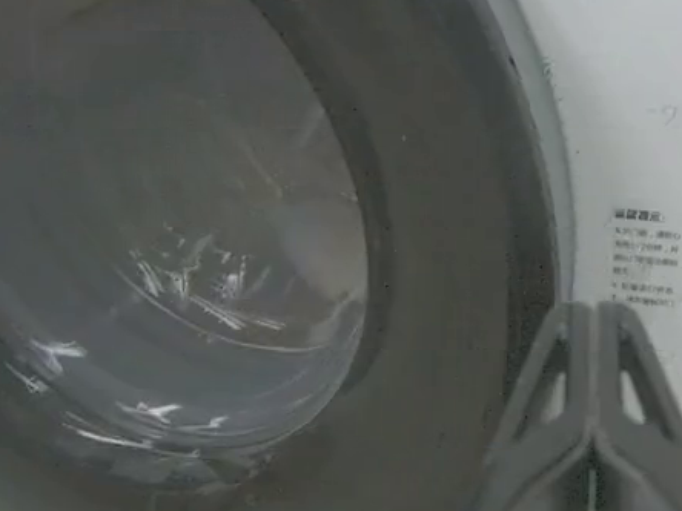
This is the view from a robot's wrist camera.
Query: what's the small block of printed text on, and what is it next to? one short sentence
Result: the printed text is on the white panel, to the right of the big round grey ring.
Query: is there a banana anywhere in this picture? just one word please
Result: no
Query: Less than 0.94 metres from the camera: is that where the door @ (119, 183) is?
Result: Yes.
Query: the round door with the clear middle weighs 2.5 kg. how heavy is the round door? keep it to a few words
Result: 2.5 kg
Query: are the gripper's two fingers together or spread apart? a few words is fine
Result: together, closed
